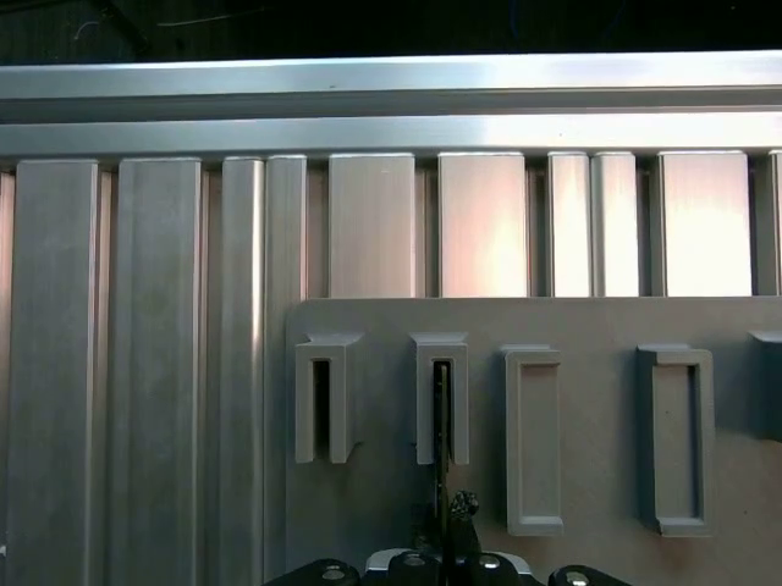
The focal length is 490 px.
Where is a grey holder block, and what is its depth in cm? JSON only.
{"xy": [677, 372], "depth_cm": 15.6}
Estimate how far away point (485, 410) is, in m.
0.16
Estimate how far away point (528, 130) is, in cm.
17.4
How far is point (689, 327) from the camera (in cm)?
16.5
